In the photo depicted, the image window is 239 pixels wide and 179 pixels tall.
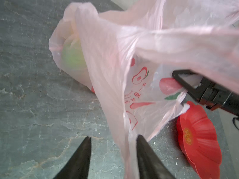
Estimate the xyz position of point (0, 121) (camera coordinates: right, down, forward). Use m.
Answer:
(-0.218, 0.054, 0.173)

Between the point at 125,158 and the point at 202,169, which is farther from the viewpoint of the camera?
the point at 202,169

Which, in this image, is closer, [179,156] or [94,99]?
[94,99]

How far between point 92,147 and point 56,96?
0.14 m

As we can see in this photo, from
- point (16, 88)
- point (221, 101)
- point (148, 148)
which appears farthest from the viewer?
point (16, 88)

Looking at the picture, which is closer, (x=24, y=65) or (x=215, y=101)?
(x=215, y=101)

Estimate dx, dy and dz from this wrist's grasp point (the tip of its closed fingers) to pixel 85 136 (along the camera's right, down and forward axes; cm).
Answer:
(-7.5, 5.7, 14.5)

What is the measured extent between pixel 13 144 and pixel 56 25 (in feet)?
0.94

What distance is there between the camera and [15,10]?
0.753ft

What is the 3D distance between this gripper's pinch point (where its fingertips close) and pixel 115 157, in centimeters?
20.4

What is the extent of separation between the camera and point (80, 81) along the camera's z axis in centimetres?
26.2

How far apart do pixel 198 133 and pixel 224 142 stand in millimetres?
284

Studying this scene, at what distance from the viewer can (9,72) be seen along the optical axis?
0.20 metres

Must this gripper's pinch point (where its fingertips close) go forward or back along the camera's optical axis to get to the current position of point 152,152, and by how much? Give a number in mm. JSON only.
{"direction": "back", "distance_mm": 20}

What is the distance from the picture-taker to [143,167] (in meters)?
0.07

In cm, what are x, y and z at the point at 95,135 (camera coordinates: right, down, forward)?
(-6.0, 10.8, 25.3)

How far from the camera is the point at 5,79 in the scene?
18.9 centimetres

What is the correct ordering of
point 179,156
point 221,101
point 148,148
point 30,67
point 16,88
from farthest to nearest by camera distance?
point 179,156
point 30,67
point 16,88
point 221,101
point 148,148

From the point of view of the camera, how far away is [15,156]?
0.17 meters

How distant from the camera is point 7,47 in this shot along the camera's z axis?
20.4 cm

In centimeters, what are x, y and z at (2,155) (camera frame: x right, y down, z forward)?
(-20.2, 10.5, 16.5)

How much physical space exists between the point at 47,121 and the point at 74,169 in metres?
0.20

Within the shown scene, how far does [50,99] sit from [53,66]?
0.256 feet

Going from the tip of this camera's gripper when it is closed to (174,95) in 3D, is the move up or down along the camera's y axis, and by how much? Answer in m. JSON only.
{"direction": "up", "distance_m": 0.034}

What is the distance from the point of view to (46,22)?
26.2 cm

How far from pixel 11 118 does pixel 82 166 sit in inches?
8.26

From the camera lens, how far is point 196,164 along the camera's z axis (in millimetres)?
393
